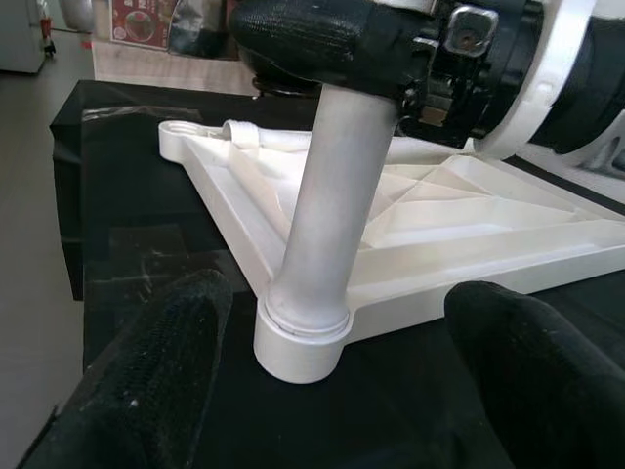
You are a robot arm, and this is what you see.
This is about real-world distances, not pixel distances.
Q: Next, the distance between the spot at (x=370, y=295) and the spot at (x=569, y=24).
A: ~16.0 cm
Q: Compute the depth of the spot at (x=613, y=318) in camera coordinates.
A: ~30.6 cm
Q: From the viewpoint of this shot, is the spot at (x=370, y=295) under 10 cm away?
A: nope
